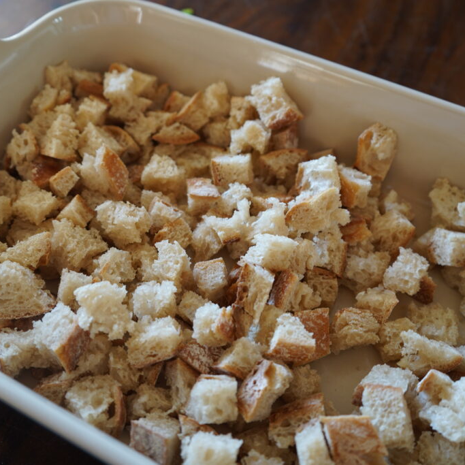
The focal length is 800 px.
(1) Pixel (x=67, y=253) and the sourdough bread cube near (x=459, y=407): which is further from the camera?
Solution: pixel (x=67, y=253)
(2) Distance from the sourdough bread cube near (x=459, y=407) to the bread cube near (x=262, y=389)? I need it in metres. Number only.
Solution: 0.080
(3) Judging from the image, how far is pixel (x=67, y=253) from pixel (x=134, y=399)? I need it in metres. Number only.
Solution: 0.078
